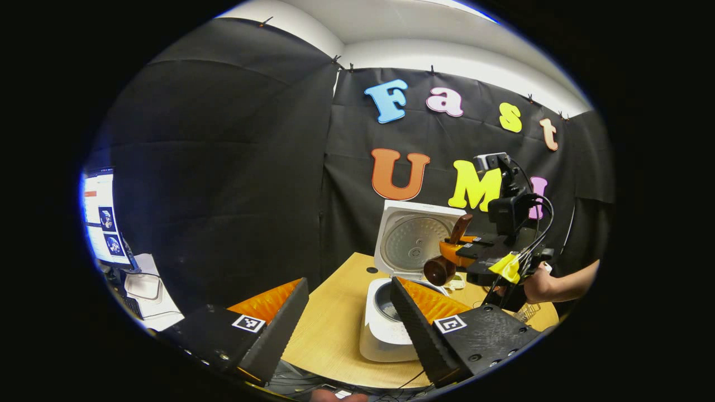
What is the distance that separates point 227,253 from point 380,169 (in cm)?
87.5

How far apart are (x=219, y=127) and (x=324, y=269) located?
3.481 feet

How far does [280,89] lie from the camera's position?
588mm

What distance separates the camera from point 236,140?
0.518 meters

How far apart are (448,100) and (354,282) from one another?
1.163m

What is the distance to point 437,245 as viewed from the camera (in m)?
0.433

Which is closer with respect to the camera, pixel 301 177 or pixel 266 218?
pixel 266 218

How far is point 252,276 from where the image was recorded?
0.675 meters

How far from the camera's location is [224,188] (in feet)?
1.738

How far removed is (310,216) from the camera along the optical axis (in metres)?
0.950

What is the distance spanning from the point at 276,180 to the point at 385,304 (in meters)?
0.687

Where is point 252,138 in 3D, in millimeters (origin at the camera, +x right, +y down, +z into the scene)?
(-410, -294, 578)

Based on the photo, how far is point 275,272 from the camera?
789 mm

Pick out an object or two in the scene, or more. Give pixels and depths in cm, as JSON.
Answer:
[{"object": "rice cooker", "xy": [385, 329], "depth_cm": 25.3}]

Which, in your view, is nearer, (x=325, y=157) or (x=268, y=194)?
(x=268, y=194)

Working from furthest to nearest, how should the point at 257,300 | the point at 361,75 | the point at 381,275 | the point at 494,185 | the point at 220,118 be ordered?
the point at 361,75, the point at 494,185, the point at 381,275, the point at 220,118, the point at 257,300

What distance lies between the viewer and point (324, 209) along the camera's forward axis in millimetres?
1018

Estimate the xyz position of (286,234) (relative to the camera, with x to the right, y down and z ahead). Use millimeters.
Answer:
(-347, 177, 827)
